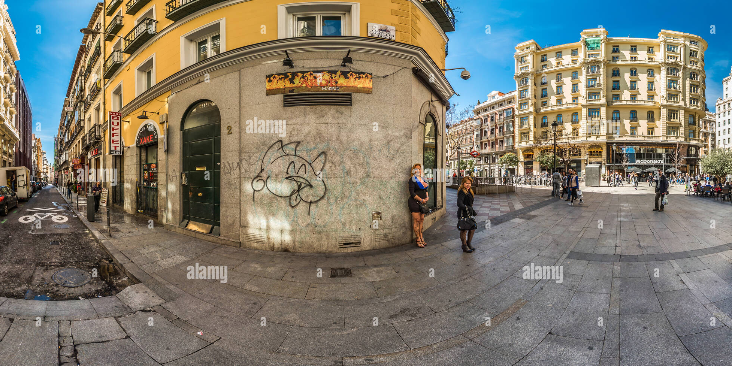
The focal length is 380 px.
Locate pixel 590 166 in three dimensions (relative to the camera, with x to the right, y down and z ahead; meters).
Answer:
(19.64, -1.46, 29.55)

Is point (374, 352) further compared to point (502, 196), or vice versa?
point (502, 196)

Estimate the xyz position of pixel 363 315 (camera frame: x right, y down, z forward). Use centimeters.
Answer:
(3, 171, 501)

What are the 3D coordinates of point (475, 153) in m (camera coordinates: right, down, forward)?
(7.42, -1.95, 23.70)

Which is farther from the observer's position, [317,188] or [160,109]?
[160,109]

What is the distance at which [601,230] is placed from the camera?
351 inches

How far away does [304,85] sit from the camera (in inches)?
368

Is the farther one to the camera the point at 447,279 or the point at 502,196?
the point at 502,196

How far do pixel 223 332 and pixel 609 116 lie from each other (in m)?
66.2

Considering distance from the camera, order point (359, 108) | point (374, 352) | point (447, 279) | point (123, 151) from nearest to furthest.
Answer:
point (374, 352), point (447, 279), point (359, 108), point (123, 151)

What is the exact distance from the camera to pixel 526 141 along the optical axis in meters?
64.4

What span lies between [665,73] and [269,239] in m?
69.7

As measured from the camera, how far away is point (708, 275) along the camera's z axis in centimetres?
522

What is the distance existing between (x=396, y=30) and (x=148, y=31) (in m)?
10.3

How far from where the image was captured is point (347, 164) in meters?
9.20

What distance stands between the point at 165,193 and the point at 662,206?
1807cm

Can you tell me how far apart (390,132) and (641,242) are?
628 centimetres

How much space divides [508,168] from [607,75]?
22.9 m

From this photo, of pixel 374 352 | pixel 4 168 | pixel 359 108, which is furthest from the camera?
pixel 4 168

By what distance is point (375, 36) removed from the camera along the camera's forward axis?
969 centimetres

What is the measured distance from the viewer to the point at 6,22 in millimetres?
45113

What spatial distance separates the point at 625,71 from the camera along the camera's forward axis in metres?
55.0

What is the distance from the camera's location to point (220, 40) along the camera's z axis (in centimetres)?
1216
